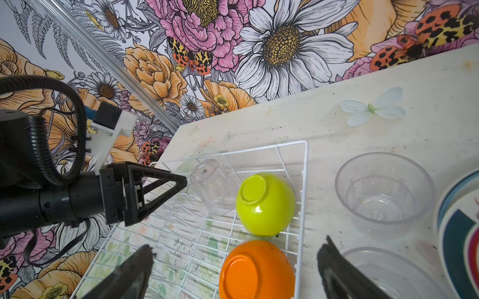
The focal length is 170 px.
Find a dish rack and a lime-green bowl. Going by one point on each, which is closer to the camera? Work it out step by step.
Dish rack: at (192, 238), depth ≈ 40.8 cm
Lime-green bowl: at (265, 198), depth ≈ 26.5 cm
Depths: 26.5 < 40.8
Closer: lime-green bowl
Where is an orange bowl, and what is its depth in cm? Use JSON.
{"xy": [257, 275], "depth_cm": 21.0}
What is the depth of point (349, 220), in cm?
25.8
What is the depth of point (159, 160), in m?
0.768
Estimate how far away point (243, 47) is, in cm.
46.9
